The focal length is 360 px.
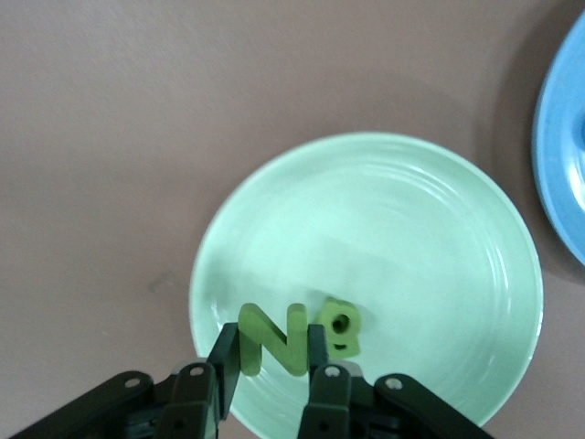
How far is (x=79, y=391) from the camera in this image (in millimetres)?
238

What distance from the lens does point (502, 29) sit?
0.661 feet

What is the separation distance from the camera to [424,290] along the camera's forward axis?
0.220 meters

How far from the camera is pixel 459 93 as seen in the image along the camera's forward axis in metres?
0.207

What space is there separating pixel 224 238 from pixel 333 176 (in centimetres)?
7.2

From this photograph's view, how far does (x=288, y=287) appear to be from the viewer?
22.1 centimetres

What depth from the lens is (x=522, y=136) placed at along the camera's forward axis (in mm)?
210

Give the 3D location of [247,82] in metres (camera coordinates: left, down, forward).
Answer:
(0.028, -0.083, 0.208)

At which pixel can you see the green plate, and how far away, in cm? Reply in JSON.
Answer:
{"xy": [411, 229], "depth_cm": 21.4}

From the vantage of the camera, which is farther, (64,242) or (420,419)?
(64,242)

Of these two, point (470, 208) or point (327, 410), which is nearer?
point (327, 410)

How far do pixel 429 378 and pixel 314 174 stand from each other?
0.492 ft

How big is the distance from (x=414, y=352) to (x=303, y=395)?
0.255 ft

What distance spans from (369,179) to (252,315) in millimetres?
108

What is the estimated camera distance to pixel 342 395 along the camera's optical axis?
10.3 centimetres

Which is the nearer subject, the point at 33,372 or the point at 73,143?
the point at 73,143

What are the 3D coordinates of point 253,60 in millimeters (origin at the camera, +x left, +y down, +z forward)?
(24, -95, 206)

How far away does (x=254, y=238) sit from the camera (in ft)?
0.702
